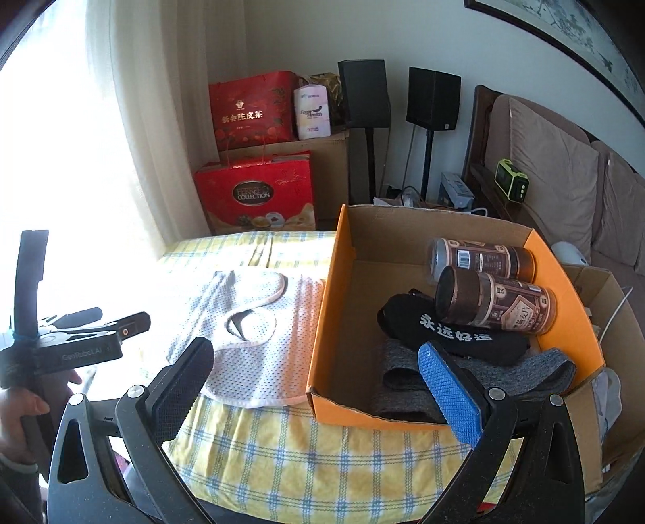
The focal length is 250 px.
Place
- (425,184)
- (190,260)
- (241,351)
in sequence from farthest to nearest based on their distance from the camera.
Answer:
(425,184), (190,260), (241,351)

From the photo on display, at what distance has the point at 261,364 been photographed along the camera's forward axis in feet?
0.80

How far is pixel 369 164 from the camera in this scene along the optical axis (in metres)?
0.81

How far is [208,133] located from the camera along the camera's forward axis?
1.923ft

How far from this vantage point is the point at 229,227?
70.9 centimetres

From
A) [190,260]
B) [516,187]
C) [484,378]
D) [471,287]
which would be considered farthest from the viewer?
[516,187]

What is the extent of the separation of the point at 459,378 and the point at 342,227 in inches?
8.91

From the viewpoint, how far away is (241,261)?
384mm

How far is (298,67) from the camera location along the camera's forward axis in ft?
2.33

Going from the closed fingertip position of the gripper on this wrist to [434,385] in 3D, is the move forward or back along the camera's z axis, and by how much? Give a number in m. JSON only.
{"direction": "back", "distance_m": 0.044}

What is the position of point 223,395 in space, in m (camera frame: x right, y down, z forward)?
(-0.093, 0.128, 0.214)

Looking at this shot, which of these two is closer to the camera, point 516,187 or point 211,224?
point 516,187

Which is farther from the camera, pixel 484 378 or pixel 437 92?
pixel 437 92

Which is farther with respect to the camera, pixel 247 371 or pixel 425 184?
pixel 425 184

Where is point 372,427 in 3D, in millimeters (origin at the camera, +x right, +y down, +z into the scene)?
(51, 144, 186)

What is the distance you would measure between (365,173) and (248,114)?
0.53 m

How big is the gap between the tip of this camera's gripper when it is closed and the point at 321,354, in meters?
0.05

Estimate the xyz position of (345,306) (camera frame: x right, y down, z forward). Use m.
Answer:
(0.037, 0.048, 0.306)

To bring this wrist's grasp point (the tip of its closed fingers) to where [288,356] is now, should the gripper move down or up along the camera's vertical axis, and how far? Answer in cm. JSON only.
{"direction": "down", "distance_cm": 5.3}

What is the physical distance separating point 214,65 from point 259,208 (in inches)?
19.44

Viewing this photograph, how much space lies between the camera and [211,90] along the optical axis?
1.670 ft

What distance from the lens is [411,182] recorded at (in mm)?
980

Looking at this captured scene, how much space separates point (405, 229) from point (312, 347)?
195mm

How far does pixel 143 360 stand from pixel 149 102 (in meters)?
0.48

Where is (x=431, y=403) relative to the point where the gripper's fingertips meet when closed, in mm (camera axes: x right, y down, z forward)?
(96, 77, 40)

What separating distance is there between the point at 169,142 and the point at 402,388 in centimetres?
58.9

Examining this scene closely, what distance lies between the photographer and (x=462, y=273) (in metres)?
0.23
